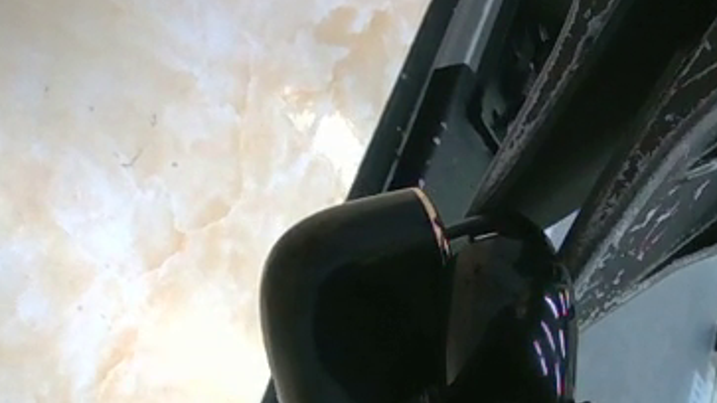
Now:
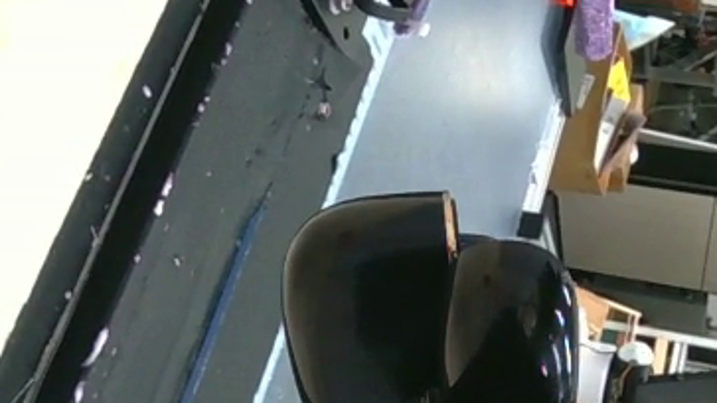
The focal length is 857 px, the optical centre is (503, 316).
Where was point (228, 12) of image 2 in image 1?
[419, 154]
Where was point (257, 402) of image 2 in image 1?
out of view
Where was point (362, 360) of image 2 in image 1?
moved
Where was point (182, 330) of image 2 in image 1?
out of view
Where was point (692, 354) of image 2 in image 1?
out of view
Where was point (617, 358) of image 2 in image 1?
out of view
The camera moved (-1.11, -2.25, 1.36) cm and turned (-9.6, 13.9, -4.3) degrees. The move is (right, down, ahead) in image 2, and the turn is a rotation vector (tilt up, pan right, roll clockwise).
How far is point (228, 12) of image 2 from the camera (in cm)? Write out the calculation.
In image 1: (419, 154)
Lens distortion: small
Without the rotation = (419, 154) rotated by (9.6, -13.9, 4.3) degrees = (209, -30)
Shift in y = -30 - 12 = -42 px
Pixels from centre = -30 - 316 = -346 px
Depth = (focal length * move down - pixels from centre * move ahead) / shift = (857 * (-2.25) - (-346) * 1.36) / (-42) = (-1928.25 - (-470.56)) / (-42) = -1457.69 / (-42) = 34.7 cm
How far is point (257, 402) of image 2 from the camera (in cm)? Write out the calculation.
In image 1: out of view, so can't triangulate
Estimated depth ≈ 42.7 cm
